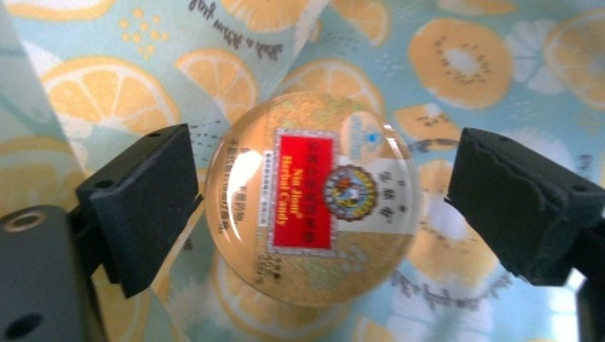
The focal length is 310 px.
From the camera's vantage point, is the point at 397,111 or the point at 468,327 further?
the point at 397,111

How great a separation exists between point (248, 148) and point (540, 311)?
12.3cm

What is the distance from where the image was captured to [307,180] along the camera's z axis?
3.93 inches

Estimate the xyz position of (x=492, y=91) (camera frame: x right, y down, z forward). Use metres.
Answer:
(0.086, -0.036, 0.139)

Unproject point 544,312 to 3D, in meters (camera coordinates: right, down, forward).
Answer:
(0.090, 0.053, 0.115)

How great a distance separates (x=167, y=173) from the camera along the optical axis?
8.0cm

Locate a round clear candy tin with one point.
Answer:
(311, 207)

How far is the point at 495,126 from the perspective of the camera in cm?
13.4

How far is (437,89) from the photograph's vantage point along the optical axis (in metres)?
0.138

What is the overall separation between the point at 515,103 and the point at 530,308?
0.086 metres

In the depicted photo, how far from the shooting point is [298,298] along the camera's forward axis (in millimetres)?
91

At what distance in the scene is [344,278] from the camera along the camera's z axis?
0.093 m

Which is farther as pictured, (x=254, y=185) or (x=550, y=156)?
(x=550, y=156)

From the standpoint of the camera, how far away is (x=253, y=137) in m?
0.103

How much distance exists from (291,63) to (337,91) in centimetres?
2.4

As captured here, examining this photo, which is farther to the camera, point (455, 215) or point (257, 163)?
point (455, 215)

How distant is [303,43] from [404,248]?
95mm

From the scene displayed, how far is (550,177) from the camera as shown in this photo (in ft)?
0.214
